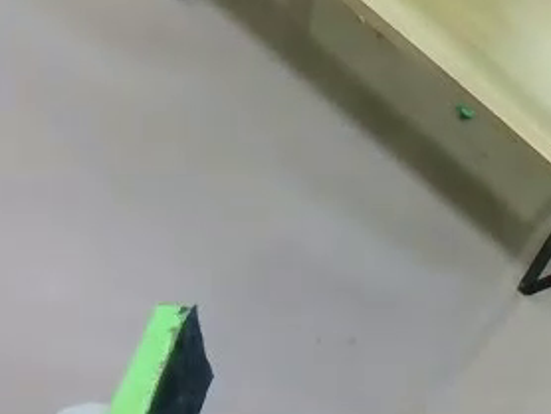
sensor-to-surface at [60, 173] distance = 21.2 in.
the surface at [310, 119] depth (from camera) = 23.1 in.
range to the surface at [290, 22] = 24.1 in.
the surface at [417, 139] z distance from camera = 23.7 in.
the surface at [74, 133] camera range = 21.6 in.
